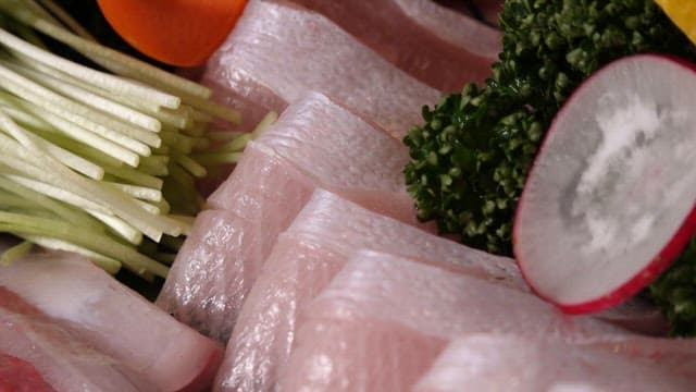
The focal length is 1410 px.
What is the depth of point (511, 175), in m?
0.181
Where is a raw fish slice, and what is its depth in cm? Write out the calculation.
Pixel: (278, 201)
Edges: (165, 308), (370, 125)
Apparent span = √((370 − 165)² + (308 − 125)²) = 275 px
Real span ≈ 3.8 cm
Distance = focal length × real span ÷ apparent span = 1410 × 3.8 ÷ 275 = 19.5 cm
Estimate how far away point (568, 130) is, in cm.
17.2
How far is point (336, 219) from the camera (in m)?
0.178
